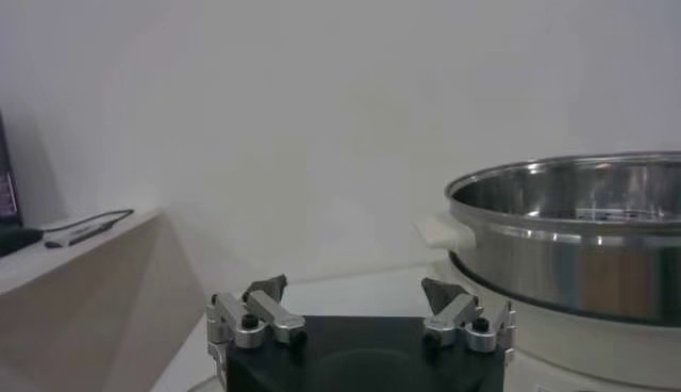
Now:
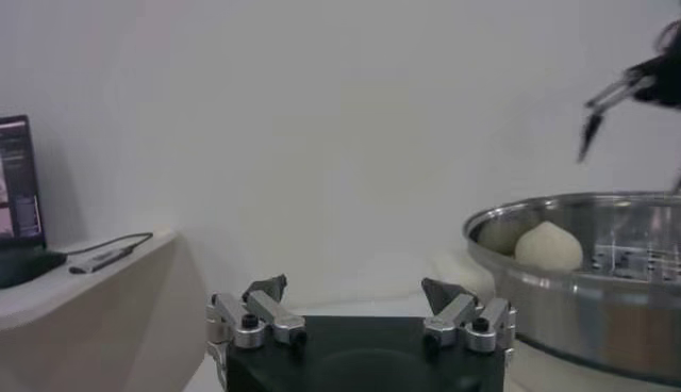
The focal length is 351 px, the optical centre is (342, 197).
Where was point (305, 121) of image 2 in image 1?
[288, 93]
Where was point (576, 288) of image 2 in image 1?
[556, 236]
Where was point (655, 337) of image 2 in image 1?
[630, 279]
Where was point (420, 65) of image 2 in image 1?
[404, 34]
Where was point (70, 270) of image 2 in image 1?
[46, 244]
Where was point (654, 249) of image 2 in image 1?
[632, 209]
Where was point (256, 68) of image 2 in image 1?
[237, 38]
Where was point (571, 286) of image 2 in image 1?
[552, 234]
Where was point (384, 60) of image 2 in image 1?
[367, 29]
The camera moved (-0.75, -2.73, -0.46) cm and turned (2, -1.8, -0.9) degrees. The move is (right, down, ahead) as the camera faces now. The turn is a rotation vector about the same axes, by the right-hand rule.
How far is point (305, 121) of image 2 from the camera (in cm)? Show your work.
Same point in image 1: (288, 93)
Lens distortion: small
With the camera's turn undone = (288, 93) rotated by (-2, 1.8, 0.9) degrees = (301, 106)
Parallax in y = 106 − 121 = -15 px
Pixels from centre = 106 − 197 = -91 px
Depth = (focal length × move down − pixels from centre × move ahead) ÷ parallax = (351 × (-2.73) − (-91) × (-0.46)) ÷ (-15) = (-958.23 − 41.86) ÷ (-15) = -1000.09 ÷ (-15) = 66.7 cm
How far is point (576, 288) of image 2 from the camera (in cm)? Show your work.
Same point in image 1: (556, 236)
Lens distortion: small
With the camera's turn undone = (556, 236) rotated by (-2, 1.8, 0.9) degrees = (572, 253)
Parallax in y = 253 − 288 = -35 px
Pixels from centre = 253 − 197 = 56 px
Depth = (focal length × move down − pixels from centre × move ahead) ÷ parallax = (351 × (-2.73) − 56 × (-0.46)) ÷ (-35) = (-958.23 − (-25.76)) ÷ (-35) = -932.47 ÷ (-35) = 26.6 cm
